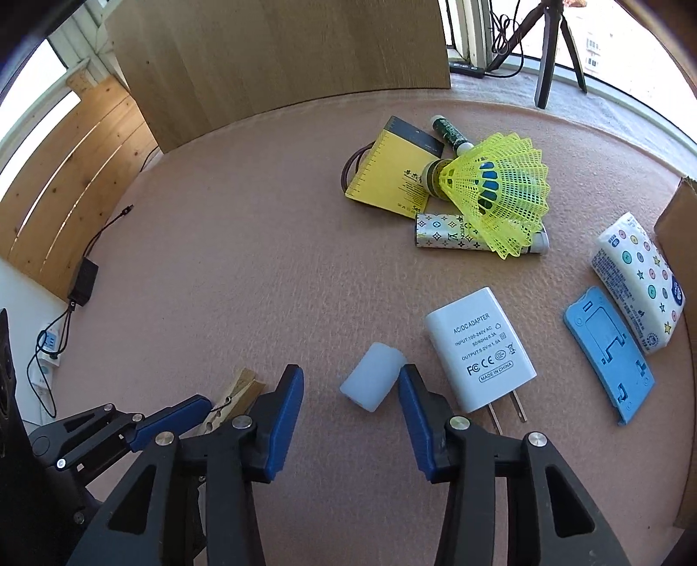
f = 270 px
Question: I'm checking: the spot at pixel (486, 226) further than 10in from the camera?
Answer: No

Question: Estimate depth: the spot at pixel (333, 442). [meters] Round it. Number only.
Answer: 0.12

